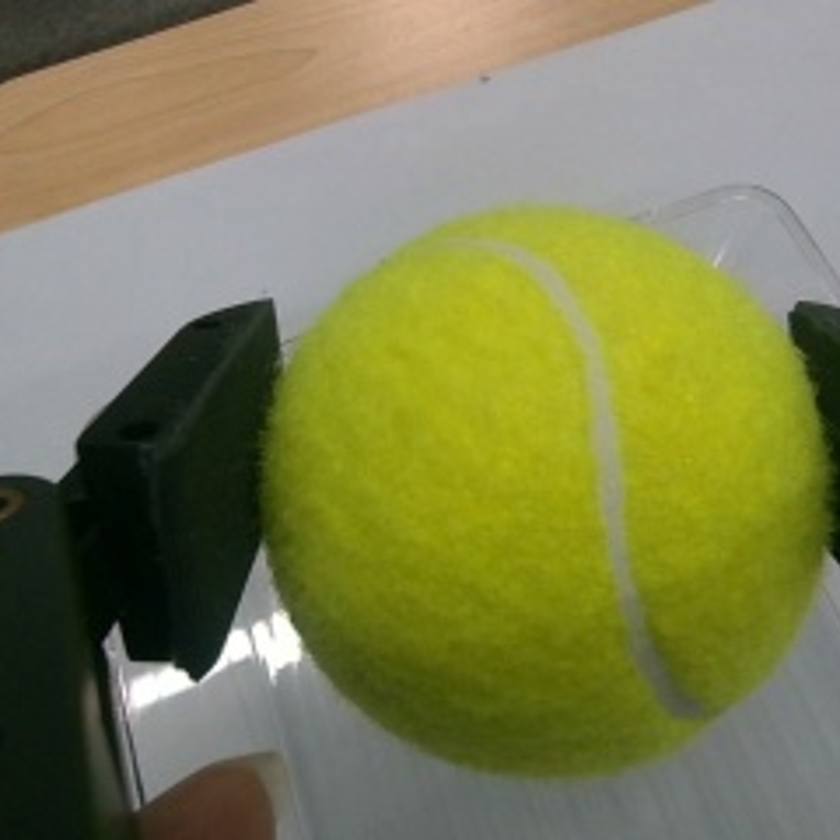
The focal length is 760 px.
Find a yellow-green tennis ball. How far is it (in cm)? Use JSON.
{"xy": [547, 491], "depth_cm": 7.7}
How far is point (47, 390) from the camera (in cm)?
24.3
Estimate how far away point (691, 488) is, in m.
0.079
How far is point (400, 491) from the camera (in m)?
0.080
